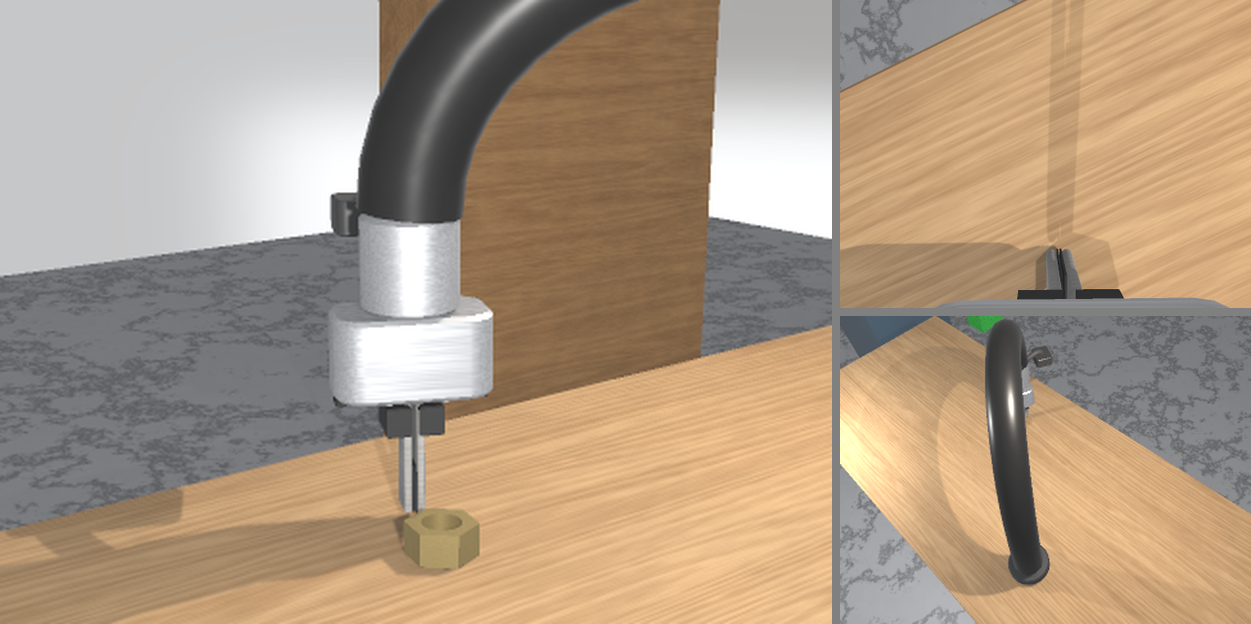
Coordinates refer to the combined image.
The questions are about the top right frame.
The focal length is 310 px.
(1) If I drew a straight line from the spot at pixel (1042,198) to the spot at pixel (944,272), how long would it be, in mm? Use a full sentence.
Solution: The spot at pixel (1042,198) and the spot at pixel (944,272) sit about 68 millimeters from each other.
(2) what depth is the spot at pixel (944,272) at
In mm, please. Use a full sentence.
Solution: Relative to the camera, the spot at pixel (944,272) sits at a depth of 169 millimeters.
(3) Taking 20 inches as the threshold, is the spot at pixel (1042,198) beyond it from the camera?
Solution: no
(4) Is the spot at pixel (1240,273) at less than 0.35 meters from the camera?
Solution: yes
